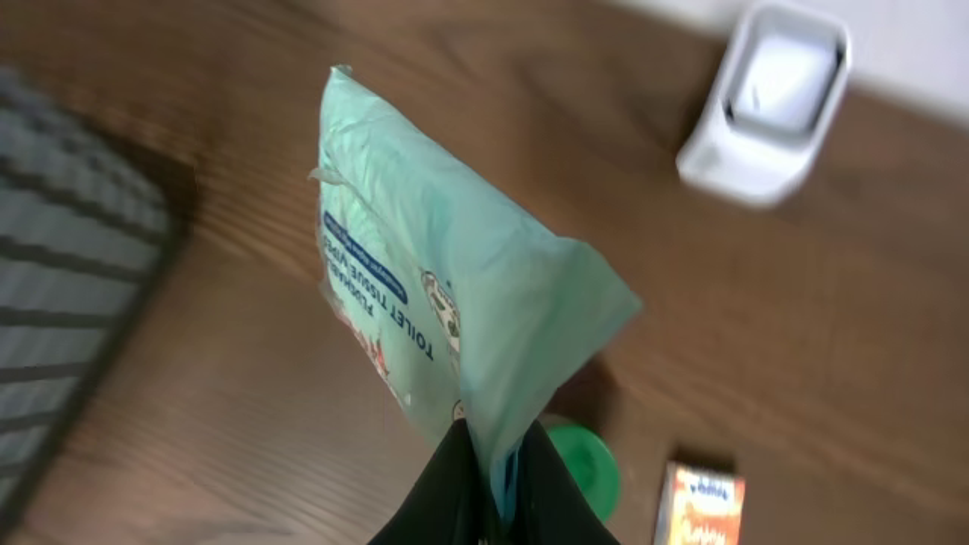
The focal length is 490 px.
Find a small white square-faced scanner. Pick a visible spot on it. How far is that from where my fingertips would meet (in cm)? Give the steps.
Where the fingertips would meet: pixel (483, 447), depth ~ 9.5 cm
Small white square-faced scanner: pixel (745, 159), depth ~ 37.4 cm
Ahead = object depth - fingertip depth = 37.4 - 9.5 = 27.9 cm
Right of the fingertips ~ 19.8 cm
Down from the fingertips ~ -12.0 cm
Total distance = sqrt(ahead**2 + right**2 + down**2) = sqrt(27.9**2 + 19.8**2 + (-12.0)**2) = 36.3 cm
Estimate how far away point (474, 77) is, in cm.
44.6
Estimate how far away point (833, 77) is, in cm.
36.1
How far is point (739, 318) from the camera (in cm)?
40.9
